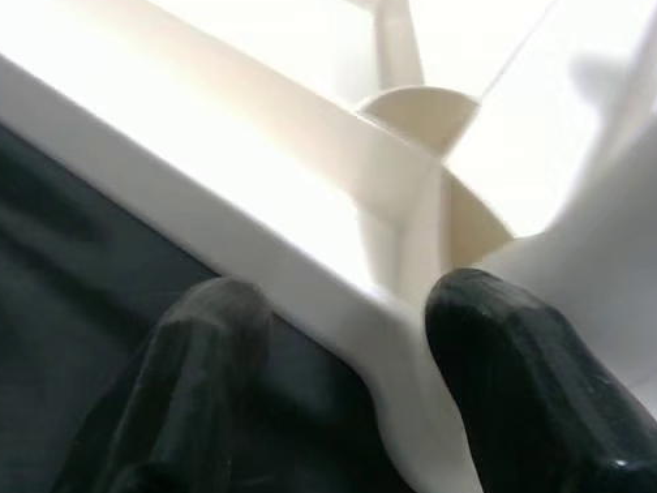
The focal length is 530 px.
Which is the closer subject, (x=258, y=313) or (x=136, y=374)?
(x=136, y=374)

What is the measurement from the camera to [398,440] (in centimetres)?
12.5

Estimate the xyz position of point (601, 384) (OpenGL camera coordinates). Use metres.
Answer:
(0.032, -0.016, -0.064)

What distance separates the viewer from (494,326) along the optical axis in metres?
0.076

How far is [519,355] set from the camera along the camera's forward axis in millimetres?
70

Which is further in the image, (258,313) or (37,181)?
(37,181)

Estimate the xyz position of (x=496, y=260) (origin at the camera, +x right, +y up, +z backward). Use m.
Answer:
(0.034, -0.003, -0.109)

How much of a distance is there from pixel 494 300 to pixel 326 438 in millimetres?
68

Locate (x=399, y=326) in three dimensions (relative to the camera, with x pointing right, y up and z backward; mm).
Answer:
(16, -18, -119)

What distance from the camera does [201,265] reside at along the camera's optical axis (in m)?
0.148

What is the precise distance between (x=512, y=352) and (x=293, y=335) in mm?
74

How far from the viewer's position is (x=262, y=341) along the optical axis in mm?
88

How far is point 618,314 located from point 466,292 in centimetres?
2.5

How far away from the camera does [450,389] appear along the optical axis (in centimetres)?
8.6

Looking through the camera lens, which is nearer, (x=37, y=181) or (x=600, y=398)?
(x=600, y=398)

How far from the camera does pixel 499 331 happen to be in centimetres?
7.5

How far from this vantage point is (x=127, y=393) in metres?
0.061

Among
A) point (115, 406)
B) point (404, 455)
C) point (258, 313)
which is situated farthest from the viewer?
point (404, 455)

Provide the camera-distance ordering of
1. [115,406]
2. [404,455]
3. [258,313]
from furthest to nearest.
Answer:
[404,455], [258,313], [115,406]

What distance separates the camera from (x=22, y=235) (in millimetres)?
155

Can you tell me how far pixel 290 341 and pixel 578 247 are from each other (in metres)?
0.076
